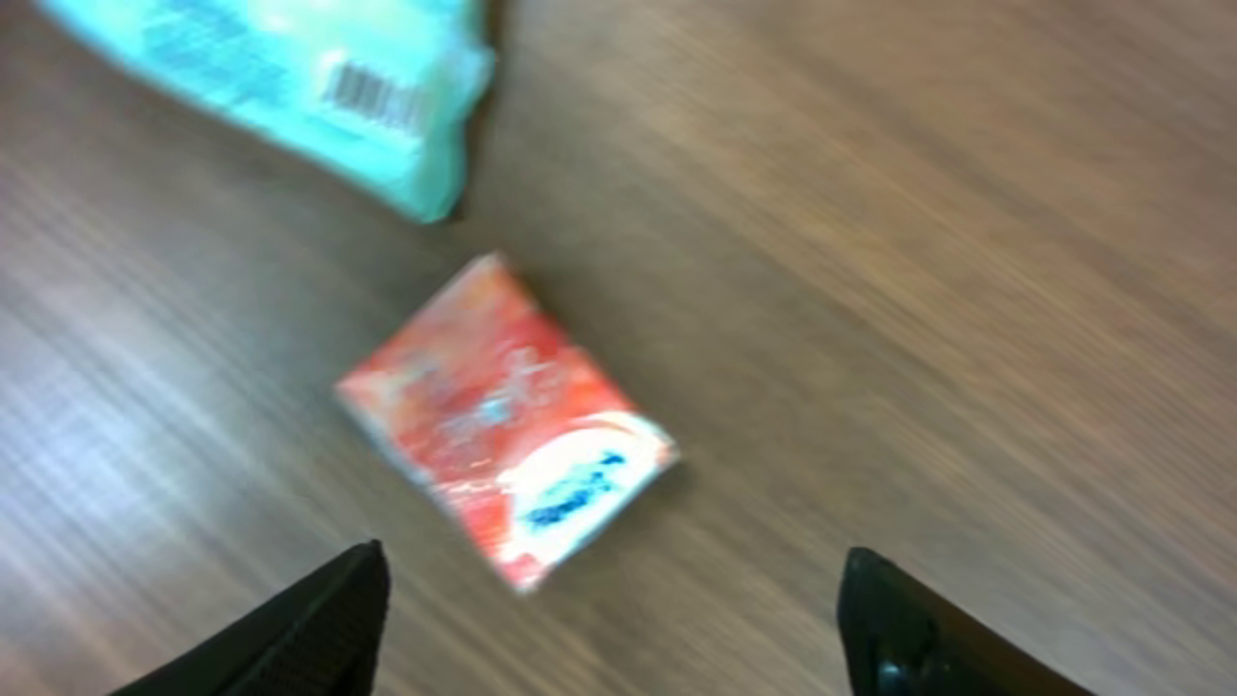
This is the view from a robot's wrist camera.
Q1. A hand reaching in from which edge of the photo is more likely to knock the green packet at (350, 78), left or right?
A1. left

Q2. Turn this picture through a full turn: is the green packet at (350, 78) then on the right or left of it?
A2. left

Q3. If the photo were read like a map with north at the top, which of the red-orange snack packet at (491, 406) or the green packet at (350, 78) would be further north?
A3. the green packet

